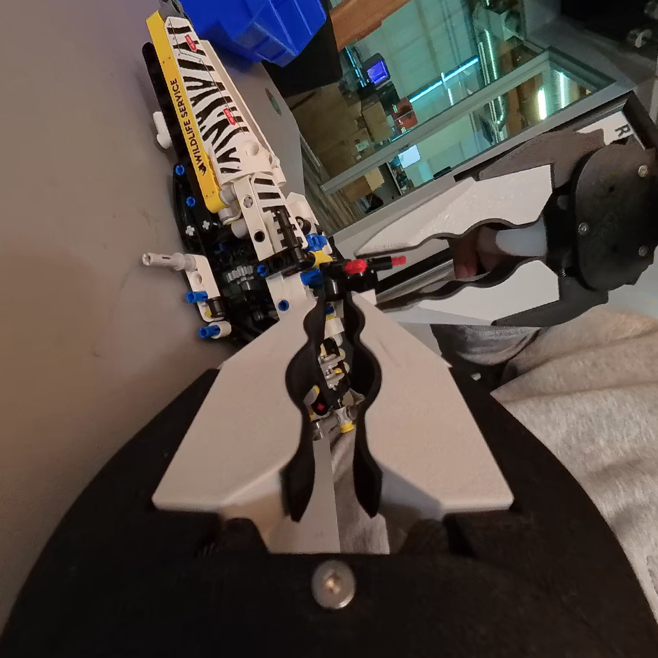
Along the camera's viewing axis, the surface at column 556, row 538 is 5.8 centimeters out.
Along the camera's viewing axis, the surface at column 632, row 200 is 18.2 centimeters out.
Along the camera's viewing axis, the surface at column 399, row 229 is 17.0 centimeters out.
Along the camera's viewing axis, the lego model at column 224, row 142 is 16.8 centimeters out.
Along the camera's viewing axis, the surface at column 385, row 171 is 445.4 centimeters out.
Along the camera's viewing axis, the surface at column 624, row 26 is 272.8 centimeters out.
